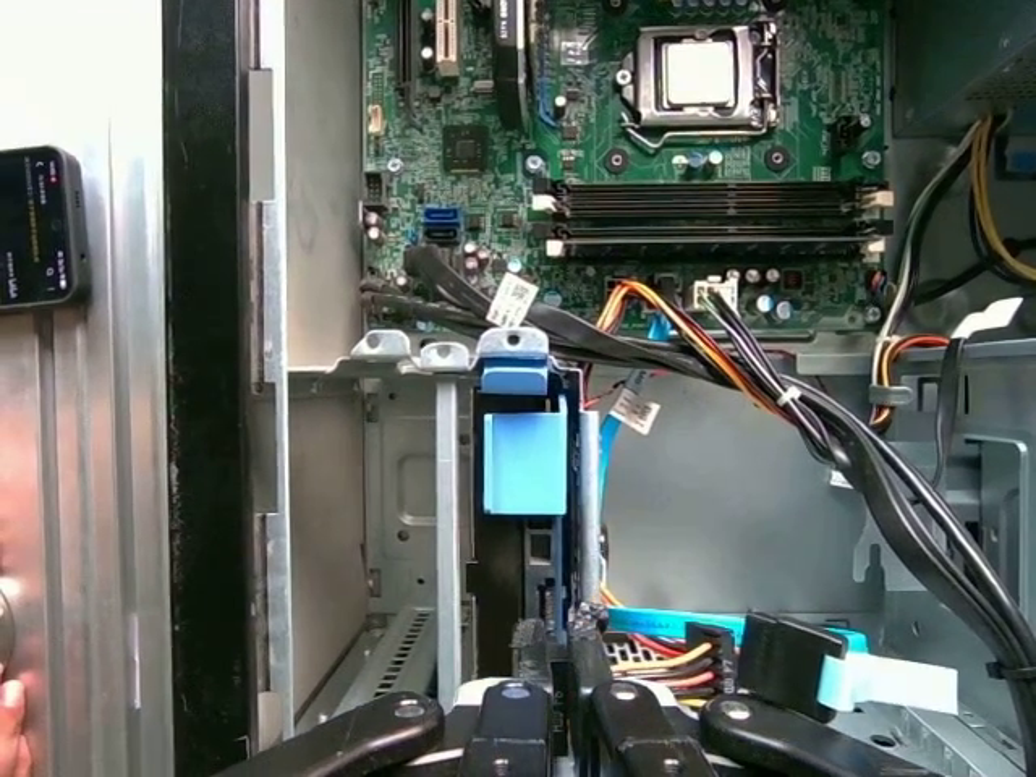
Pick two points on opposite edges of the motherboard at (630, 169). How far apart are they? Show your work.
Actual span ≈ 24.2 cm
Endpoints: (366, 169), (883, 169)
Span in pixels = 883 − 366 = 517 px
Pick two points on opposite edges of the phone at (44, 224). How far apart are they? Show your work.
Actual span ≈ 7.8 cm
Endpoints: (44, 148), (44, 306)
Span in pixels = 306 − 148 = 158 px
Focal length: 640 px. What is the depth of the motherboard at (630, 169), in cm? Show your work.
Depth = focal length × actual span / span in pixels = 640 × 24.2 / 517 = 30.0 cm
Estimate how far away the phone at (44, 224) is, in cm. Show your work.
Depth = focal length × actual span / span in pixels = 640 × 7.8 / 158 = 31.6 cm
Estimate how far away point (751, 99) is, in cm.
29.4
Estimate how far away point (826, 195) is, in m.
0.291
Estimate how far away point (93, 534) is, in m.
0.331
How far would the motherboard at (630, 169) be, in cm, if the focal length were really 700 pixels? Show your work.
Depth = focal length × actual span / span in pixels = 700 × 24.2 / 517 = 32.8 cm
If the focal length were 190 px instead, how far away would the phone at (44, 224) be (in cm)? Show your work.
Depth = focal length × actual span / span in pixels = 190 × 7.8 / 158 = 9.4 cm
